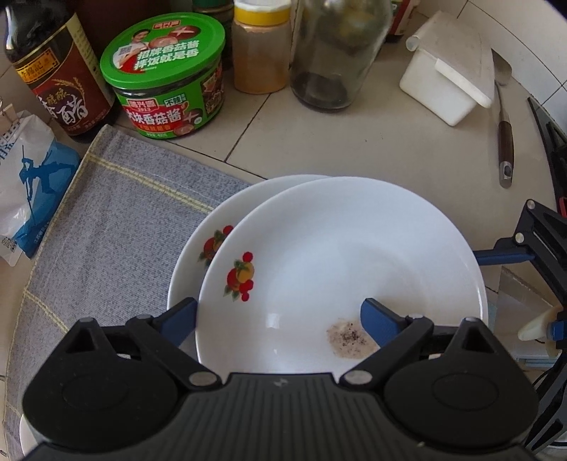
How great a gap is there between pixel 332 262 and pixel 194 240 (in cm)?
8.4

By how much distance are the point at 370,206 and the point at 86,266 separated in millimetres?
213

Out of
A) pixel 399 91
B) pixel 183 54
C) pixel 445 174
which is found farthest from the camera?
pixel 399 91

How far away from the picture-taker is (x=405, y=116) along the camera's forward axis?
241 millimetres

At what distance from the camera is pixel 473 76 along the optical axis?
18.1 cm

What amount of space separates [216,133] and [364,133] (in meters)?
0.136

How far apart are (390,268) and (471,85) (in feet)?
0.682

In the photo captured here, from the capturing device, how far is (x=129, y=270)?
0.171 meters

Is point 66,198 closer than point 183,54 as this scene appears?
No

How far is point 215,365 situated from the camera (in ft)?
0.409

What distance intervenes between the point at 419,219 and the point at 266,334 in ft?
0.383

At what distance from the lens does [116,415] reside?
4.0 centimetres

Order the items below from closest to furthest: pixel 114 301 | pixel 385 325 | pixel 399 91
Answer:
pixel 385 325 → pixel 114 301 → pixel 399 91

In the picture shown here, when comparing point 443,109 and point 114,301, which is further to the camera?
point 443,109

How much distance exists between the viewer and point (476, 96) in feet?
0.585

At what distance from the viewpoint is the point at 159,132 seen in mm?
192

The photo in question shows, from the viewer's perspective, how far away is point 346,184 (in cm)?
14.7

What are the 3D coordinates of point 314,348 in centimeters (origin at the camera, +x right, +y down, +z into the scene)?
(2.0, 6.8, 15.0)

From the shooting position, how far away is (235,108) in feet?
0.726

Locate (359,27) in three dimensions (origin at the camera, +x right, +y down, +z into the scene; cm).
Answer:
(5.6, -14.9, 13.6)

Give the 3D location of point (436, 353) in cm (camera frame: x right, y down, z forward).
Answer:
(6.1, 4.6, 8.3)

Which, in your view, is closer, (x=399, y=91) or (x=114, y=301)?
(x=114, y=301)

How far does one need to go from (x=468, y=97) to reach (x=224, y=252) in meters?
0.279
